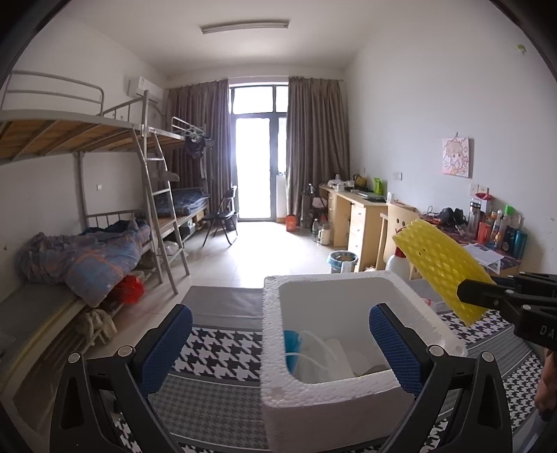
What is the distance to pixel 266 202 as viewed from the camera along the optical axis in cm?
393.0

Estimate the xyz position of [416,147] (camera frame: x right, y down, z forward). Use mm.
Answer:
(1307, -911, 1598)

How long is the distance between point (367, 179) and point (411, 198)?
1.137 metres

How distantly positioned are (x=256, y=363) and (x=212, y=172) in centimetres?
362.9

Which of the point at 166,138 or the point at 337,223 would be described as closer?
the point at 166,138

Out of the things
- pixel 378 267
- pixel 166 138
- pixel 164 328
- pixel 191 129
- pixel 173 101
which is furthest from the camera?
pixel 173 101

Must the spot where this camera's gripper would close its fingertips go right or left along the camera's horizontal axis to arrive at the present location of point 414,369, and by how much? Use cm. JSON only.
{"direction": "right", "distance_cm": 5.2}

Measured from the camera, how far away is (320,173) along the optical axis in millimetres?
3614

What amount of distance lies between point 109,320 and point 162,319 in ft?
1.431

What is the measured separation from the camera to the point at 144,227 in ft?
5.147

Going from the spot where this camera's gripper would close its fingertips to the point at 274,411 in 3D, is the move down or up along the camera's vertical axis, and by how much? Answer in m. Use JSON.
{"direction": "down", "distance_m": 0.070}

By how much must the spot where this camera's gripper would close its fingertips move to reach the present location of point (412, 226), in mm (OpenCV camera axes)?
(121, -50, 39)

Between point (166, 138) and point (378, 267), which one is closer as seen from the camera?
point (378, 267)

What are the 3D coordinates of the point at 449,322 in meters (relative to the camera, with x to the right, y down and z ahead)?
(0.384, 0.180, 0.346)

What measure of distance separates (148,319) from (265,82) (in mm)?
3924

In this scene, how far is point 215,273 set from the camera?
84.26 inches

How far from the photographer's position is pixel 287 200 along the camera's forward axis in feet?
12.235

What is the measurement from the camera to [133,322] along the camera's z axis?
4.231 ft

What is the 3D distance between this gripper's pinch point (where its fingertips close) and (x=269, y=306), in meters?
0.080

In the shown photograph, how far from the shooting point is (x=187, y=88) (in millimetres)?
2925

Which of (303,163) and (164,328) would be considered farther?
(303,163)

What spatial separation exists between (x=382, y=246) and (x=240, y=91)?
3.663 metres

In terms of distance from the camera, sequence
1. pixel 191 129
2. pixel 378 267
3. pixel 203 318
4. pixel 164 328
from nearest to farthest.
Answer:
pixel 164 328, pixel 203 318, pixel 378 267, pixel 191 129

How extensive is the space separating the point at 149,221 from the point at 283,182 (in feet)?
8.547

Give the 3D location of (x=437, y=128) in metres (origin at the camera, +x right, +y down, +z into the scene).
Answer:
(1.320, -0.965, 1.247)

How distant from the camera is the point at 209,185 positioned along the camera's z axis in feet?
11.571

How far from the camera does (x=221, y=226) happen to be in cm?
317.5
